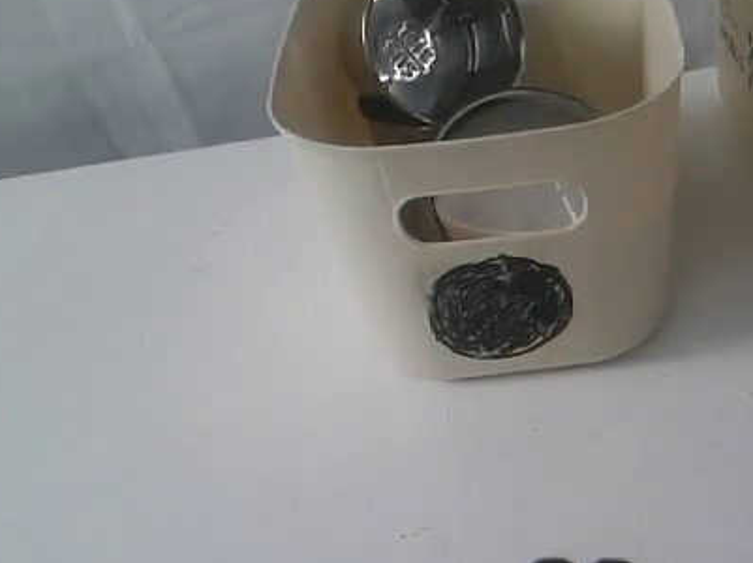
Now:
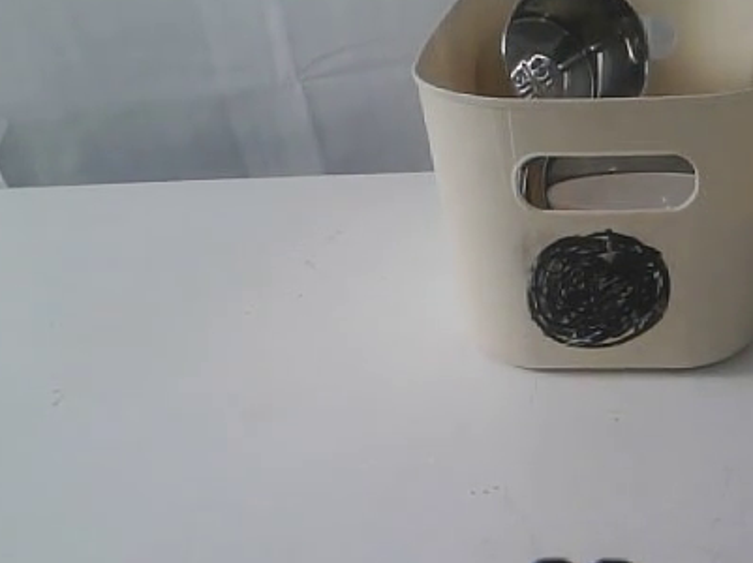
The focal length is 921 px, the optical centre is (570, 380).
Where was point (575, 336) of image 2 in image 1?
[483, 350]
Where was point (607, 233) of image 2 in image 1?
[501, 257]
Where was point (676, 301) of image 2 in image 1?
[580, 308]
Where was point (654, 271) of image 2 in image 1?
[554, 285]
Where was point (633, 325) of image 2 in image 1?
[541, 334]
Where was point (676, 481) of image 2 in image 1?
[600, 497]
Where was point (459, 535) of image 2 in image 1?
out of view
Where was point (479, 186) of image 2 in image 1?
[361, 228]
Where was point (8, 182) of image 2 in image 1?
out of view
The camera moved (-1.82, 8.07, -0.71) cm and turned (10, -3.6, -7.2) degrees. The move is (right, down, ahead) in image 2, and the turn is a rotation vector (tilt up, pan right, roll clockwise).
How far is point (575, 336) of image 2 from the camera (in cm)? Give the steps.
In image 1: (483, 350)
Lens distortion: small
With the camera's turn undone = (483, 350) rotated by (-10, 3.6, 7.2) degrees = (535, 504)
Disparity in y = 504 - 336 = 168 px
Pixels from centre = 504 - 380 = 124 px
Depth = (focal length * move down - pixels from centre * move ahead) / disparity = (921 * 8.07 - 124 * (-0.71)) / 168 = (7432.47 - (-88.04)) / 168 = 7520.51 / 168 = 44.8 cm
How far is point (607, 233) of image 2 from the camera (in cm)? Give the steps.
In image 1: (501, 257)
Lens distortion: small
With the camera's turn undone = (501, 257) rotated by (-10, 3.6, 7.2) degrees = (565, 414)
Disparity in y = 414 - 233 = 181 px
Pixels from centre = 414 - 380 = 34 px
Depth = (focal length * move down - pixels from centre * move ahead) / disparity = (921 * 8.07 - 34 * (-0.71)) / 181 = (7432.47 - (-24.14)) / 181 = 7456.61 / 181 = 41.2 cm
